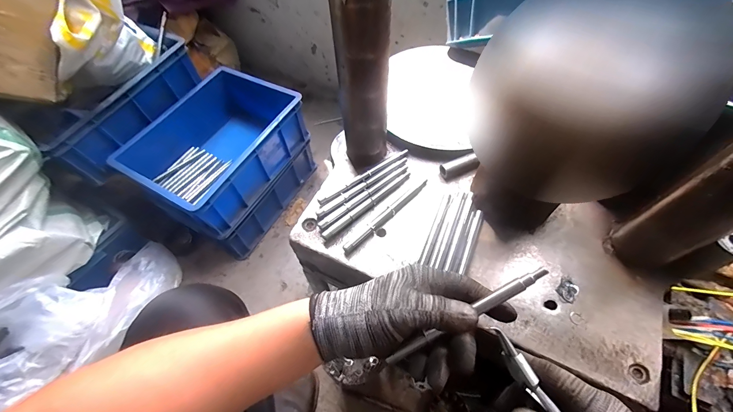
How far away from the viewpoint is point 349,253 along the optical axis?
1.398ft

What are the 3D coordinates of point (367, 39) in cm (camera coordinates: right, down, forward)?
(0.1, -18.0, 34.5)

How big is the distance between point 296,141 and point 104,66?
1.457 feet

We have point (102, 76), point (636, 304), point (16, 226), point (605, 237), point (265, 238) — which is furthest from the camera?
point (265, 238)

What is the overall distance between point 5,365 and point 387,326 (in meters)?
0.829

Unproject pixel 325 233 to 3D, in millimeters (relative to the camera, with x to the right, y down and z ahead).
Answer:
(-56, 37, 433)

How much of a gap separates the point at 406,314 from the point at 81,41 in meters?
0.737

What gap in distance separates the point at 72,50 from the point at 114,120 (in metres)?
0.175

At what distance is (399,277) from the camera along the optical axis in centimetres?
28.5

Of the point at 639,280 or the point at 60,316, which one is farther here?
the point at 60,316

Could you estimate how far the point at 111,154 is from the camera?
2.425 feet

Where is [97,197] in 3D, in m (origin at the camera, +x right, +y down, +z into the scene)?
(-0.723, -0.022, 0.860)

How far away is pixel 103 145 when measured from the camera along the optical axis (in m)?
0.726

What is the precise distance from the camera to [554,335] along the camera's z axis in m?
0.367

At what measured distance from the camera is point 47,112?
2.154 ft

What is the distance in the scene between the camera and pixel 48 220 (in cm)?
71.2

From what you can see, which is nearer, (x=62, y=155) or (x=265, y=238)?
(x=62, y=155)

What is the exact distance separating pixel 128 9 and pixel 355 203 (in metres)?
0.814

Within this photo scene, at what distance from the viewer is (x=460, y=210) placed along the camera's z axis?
0.436m

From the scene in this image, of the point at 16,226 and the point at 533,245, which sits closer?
the point at 533,245

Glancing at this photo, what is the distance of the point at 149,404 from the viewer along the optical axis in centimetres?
26.0

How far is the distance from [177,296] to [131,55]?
25.87 inches

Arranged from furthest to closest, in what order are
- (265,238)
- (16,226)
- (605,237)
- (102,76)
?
(265,238) > (102,76) > (16,226) > (605,237)
